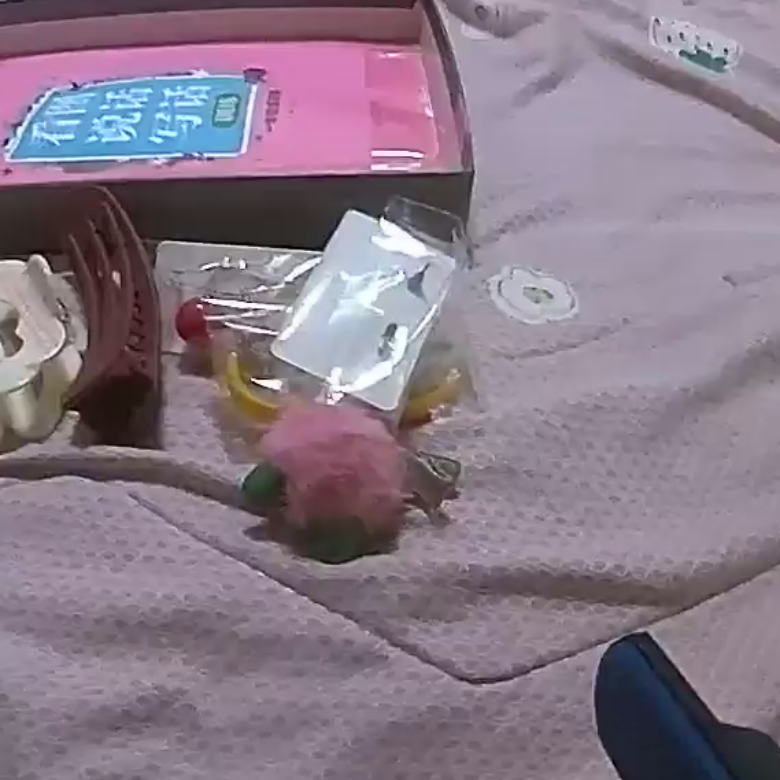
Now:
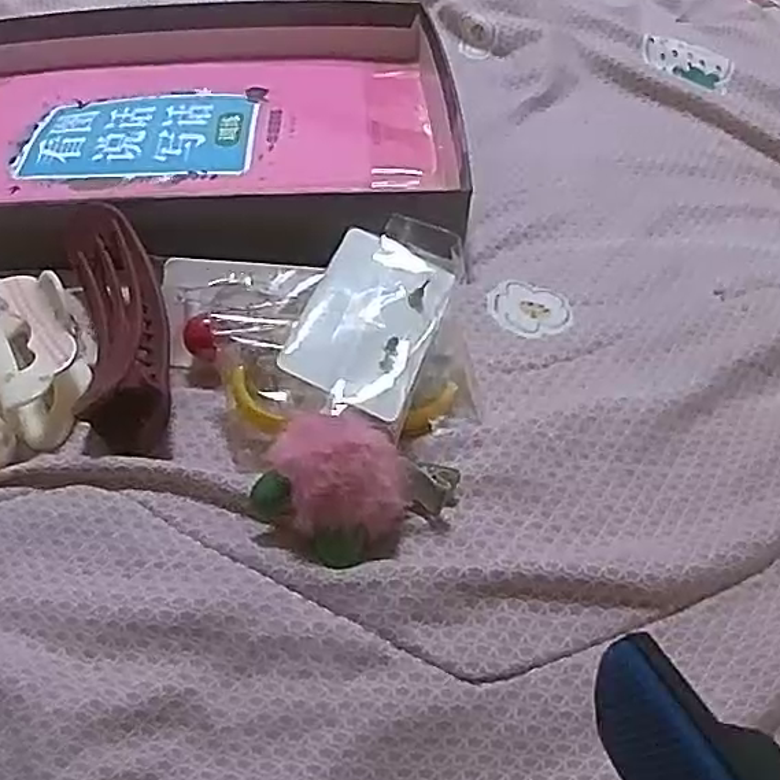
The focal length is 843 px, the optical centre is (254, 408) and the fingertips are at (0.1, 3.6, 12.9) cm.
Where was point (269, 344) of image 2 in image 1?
[263, 330]
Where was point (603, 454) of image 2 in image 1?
[609, 444]
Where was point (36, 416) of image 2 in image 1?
[24, 404]
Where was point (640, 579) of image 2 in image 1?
[647, 575]
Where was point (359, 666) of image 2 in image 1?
[355, 666]
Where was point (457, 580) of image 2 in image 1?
[457, 576]
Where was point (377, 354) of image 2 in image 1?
[375, 341]
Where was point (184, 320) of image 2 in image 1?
[176, 305]
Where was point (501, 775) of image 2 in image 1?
[500, 779]
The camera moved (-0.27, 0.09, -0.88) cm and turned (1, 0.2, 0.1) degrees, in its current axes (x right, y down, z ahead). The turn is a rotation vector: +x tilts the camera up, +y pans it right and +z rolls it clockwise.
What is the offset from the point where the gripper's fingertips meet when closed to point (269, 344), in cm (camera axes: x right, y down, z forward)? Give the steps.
Same point in image 1: (263, 330)
Lens distortion: small
With the camera's turn undone = (263, 330) rotated by (-1, -0.2, -0.1) degrees = (260, 345)
Shift in x = 260 − 269 = -9 px, too small to triangulate
Estimated depth ≈ 28.1 cm
Right of the camera = (x − centre x) × depth ÷ focal length = (269 − 254) × 28.1 ÷ 843 = 0.5 cm
Down from the camera = (y − centre y) × depth ÷ focal length = (344 − 408) × 28.1 ÷ 843 = -2.1 cm
From the fingertips = (right, down, depth) − fingertips = (0.5, -2.1, 28.1) − (0.1, 3.6, 12.9) = (0.4, -5.7, 15.2) cm
Between the fingers? no
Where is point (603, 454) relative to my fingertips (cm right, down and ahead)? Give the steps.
Same point in image 1: (609, 444)
Lens distortion: too large to triangulate
Estimated depth ≈ 25.3 cm
Right of the camera ≈ 11.2 cm
Down from the camera ≈ 1.5 cm
From the fingertips = (right, down, depth) − fingertips = (11.2, 1.5, 25.3) − (0.1, 3.6, 12.9) = (11.1, -2.1, 12.4) cm
Between the fingers? no
